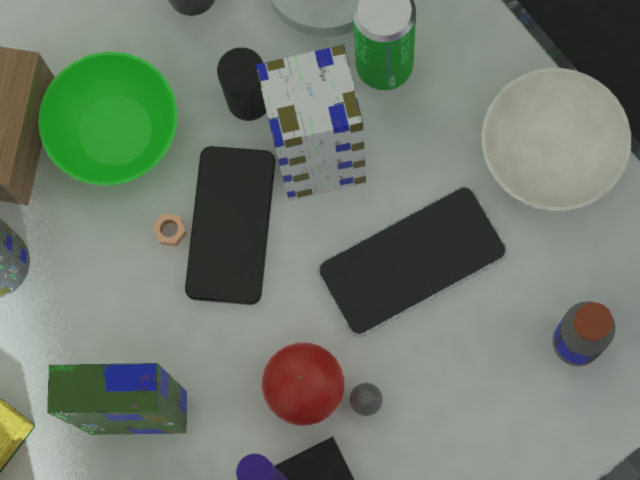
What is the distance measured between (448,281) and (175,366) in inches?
9.93

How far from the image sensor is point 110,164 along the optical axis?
1.354 m

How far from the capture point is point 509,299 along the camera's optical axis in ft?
4.316

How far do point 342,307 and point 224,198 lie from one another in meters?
0.146

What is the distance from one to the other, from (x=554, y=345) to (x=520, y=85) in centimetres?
23.3

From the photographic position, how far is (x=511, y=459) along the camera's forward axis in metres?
1.284

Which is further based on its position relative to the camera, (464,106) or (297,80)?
(464,106)

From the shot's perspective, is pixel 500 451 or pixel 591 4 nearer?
pixel 500 451

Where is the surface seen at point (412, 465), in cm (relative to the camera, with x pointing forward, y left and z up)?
(128.7, -8.0, -19.5)

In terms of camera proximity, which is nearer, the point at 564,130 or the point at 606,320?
the point at 606,320

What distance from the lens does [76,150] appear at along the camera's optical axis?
4.441 ft

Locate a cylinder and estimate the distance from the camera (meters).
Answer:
(242,83), 1.285 meters

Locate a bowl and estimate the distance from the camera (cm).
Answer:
(556, 139), 134.2 cm

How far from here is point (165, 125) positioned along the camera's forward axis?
134.7 cm

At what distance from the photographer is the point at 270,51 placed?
1.377 m

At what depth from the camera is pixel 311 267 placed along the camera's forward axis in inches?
52.35

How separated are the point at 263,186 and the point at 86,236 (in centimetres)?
16.6

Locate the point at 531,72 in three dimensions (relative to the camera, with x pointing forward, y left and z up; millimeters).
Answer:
(1321, -188, 148)

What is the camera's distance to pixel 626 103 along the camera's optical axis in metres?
2.028
